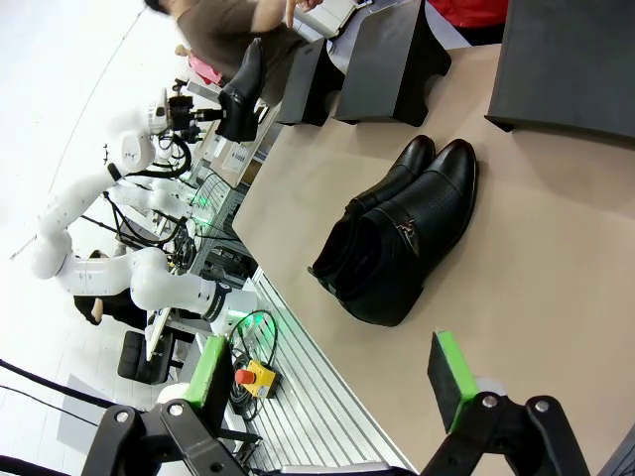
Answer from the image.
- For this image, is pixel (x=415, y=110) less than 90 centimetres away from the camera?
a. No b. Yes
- b. Yes
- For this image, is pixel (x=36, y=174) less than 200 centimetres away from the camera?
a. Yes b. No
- b. No
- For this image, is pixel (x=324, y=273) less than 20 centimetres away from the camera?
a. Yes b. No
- b. No
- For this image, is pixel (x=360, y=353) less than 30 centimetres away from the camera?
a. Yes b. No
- b. No
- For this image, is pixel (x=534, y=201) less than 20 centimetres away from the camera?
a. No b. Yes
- a. No
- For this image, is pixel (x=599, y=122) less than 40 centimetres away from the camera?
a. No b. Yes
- b. Yes
